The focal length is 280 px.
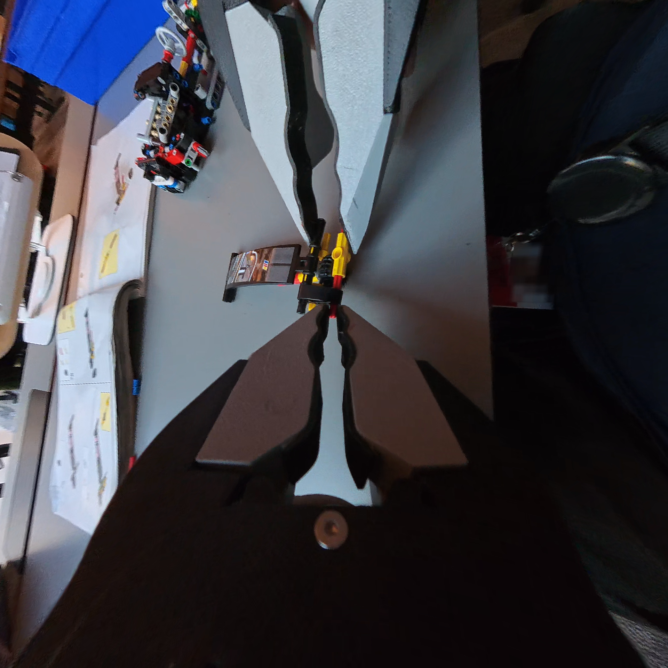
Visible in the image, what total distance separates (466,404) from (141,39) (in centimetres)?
61.5

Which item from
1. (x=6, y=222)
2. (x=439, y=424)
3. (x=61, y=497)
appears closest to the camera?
(x=439, y=424)

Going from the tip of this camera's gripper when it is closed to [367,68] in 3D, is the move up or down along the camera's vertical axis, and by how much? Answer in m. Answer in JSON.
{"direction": "up", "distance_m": 0.082}

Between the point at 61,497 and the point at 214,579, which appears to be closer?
the point at 214,579

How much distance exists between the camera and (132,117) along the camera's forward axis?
1.242 ft

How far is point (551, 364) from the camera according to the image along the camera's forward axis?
200 mm

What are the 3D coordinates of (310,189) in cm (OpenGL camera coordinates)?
(-1.3, 7.9, -15.3)

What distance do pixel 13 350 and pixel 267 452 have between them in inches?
84.32

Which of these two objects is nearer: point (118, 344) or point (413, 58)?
point (413, 58)

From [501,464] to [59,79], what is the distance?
74.8 cm

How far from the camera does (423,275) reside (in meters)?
0.148

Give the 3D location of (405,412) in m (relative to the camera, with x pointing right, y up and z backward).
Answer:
(0.020, -0.021, -0.077)

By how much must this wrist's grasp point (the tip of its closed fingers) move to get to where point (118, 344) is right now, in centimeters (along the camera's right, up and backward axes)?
(-21.8, -2.6, -13.2)

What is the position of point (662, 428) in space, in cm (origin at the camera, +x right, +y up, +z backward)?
(17.8, -5.1, -15.2)

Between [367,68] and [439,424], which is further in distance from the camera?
[367,68]

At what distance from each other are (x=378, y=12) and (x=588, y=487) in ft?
0.880

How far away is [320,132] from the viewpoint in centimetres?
16.2

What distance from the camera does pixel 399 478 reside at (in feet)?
0.214

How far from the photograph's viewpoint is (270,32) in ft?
0.362

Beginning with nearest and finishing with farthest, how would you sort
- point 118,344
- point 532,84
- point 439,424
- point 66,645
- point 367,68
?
1. point 66,645
2. point 439,424
3. point 367,68
4. point 532,84
5. point 118,344

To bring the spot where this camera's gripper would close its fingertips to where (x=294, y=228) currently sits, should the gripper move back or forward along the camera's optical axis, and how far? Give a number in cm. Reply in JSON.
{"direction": "forward", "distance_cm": 5.0}

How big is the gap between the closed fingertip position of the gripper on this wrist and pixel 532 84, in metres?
0.228

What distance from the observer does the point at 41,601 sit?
13.70 inches

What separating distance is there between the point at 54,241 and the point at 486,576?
732mm

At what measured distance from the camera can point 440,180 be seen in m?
0.150

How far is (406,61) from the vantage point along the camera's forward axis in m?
0.098

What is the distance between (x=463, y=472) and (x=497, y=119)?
0.272 metres
